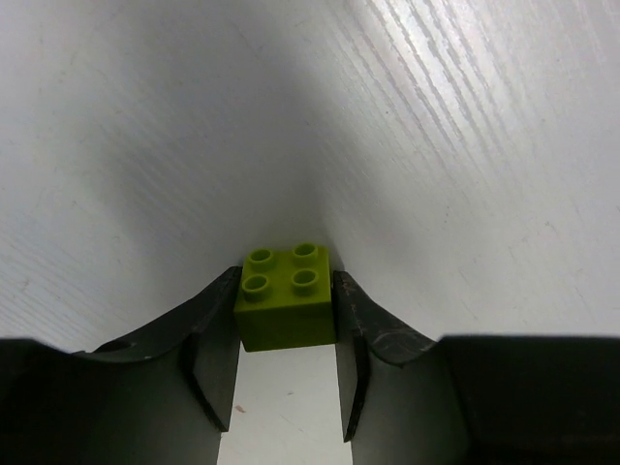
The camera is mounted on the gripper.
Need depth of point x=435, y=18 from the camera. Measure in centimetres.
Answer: Roughly 10.5 cm
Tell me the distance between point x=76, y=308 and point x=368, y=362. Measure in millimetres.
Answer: Roughly 145 mm
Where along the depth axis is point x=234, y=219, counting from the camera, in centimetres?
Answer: Roughly 13.9 cm
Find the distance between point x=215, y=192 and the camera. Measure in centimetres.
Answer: Roughly 13.4 cm
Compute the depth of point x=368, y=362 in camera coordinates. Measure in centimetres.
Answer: Roughly 6.9 cm
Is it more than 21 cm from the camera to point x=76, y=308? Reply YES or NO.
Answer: NO
